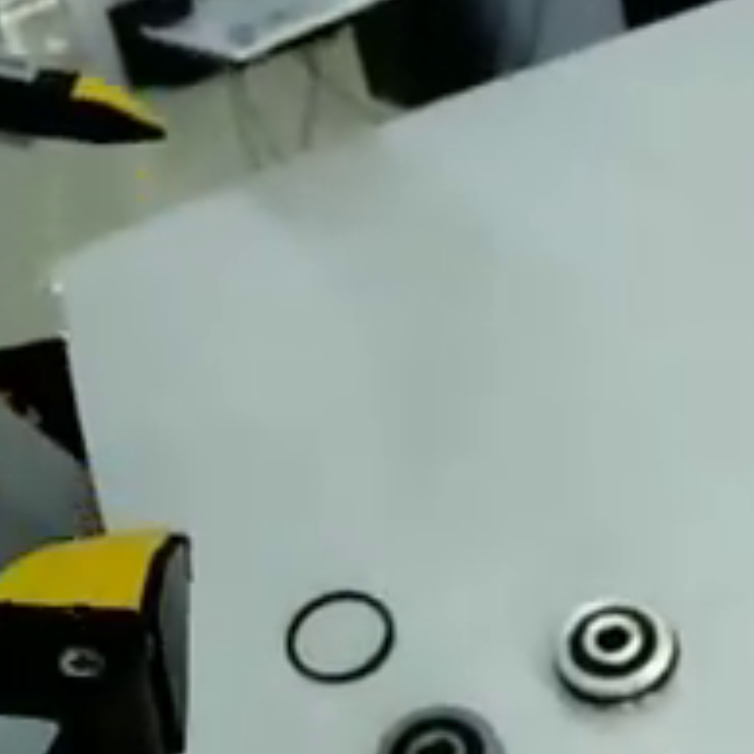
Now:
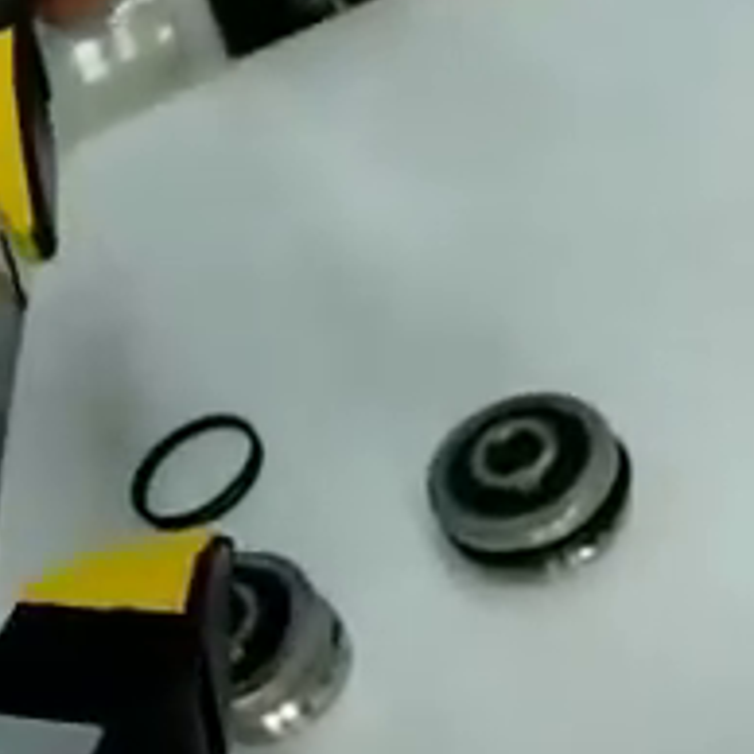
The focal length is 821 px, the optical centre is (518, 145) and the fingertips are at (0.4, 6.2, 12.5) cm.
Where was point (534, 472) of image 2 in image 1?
[625, 654]
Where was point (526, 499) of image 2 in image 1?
[618, 668]
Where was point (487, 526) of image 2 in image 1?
[602, 688]
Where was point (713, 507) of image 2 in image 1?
[730, 649]
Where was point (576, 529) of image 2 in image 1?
[647, 685]
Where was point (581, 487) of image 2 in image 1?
[652, 662]
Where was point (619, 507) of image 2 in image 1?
[674, 670]
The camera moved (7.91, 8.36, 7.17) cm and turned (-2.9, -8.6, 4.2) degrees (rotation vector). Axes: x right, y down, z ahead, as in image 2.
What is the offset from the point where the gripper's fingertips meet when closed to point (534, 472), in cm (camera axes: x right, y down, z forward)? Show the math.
In image 1: (625, 654)
Lens distortion: too large to triangulate
Depth: about 15.6 cm
Right of the camera: about 0.3 cm
Down from the camera: about 6.6 cm
Offset = (right, down, depth) - fingertips = (0.3, 6.6, 15.6) - (0.4, 6.2, 12.5) = (-0.1, 0.4, 3.1) cm
Between the fingers? no
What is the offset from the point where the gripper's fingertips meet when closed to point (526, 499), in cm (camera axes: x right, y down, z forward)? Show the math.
In image 1: (618, 668)
Lens distortion: too large to triangulate
Depth: about 15.2 cm
Right of the camera: about 0.2 cm
Down from the camera: about 7.0 cm
Offset = (right, down, depth) - fingertips = (0.2, 7.0, 15.2) - (0.4, 6.2, 12.5) = (-0.2, 0.8, 2.7) cm
Between the fingers? no
